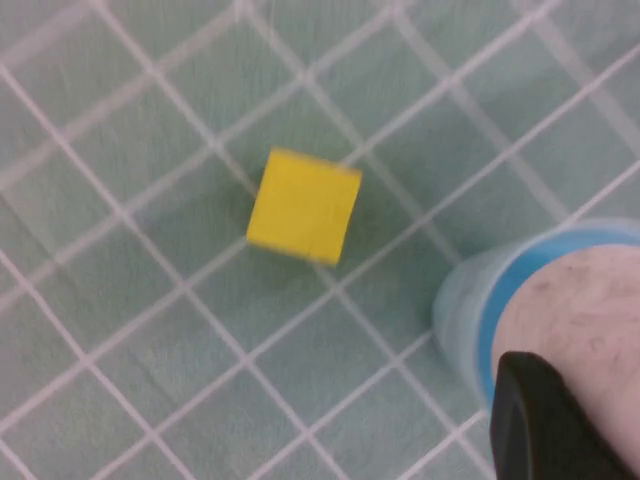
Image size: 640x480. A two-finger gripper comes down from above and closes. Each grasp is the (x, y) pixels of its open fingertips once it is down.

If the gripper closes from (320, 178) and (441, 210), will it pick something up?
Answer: No

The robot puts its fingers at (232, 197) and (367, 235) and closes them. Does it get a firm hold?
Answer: Yes

